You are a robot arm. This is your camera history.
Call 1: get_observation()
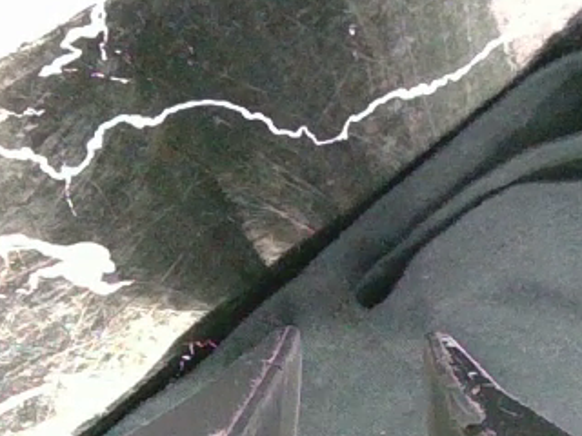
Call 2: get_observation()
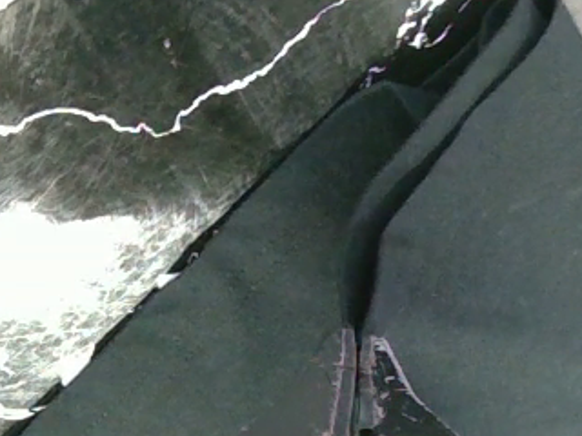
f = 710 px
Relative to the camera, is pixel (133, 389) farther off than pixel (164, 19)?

Yes

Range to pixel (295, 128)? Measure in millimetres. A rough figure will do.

From the look of it, pixel (295, 128) is 189 mm from the camera.

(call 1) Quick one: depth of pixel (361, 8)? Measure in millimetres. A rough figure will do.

Pixel (361, 8) is at a depth of 129 mm.

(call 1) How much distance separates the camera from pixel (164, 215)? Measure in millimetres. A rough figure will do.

Pixel (164, 215) sits 138 mm from the camera.

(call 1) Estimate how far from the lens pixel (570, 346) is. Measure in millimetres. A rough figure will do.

In camera coordinates, pixel (570, 346) has a depth of 173 mm.

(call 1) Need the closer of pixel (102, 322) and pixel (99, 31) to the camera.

Weighing pixel (102, 322) against pixel (99, 31) for camera distance, the nearer is pixel (99, 31).

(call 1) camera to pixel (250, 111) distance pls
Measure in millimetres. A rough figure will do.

Along the camera's viewing axis, pixel (250, 111) is 133 mm out.

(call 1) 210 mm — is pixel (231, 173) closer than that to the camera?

Yes

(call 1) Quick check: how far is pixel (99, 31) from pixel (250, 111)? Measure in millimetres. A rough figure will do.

The distance from pixel (99, 31) to pixel (250, 111) is 29 mm.

